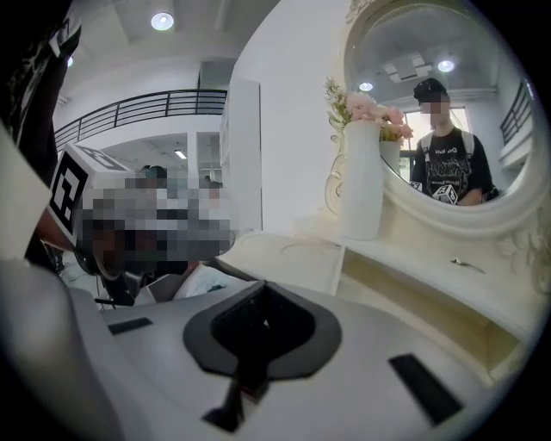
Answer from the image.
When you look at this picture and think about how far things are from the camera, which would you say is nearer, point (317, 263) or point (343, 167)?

Point (317, 263).

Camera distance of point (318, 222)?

~36.3 centimeters.

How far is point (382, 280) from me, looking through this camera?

~21.7 centimeters.

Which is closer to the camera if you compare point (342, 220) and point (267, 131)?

Point (342, 220).

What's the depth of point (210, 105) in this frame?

~214.2 centimeters.

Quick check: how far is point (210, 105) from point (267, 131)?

~267.3 centimeters.

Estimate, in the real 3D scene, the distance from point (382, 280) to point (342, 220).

~16.3 centimeters.

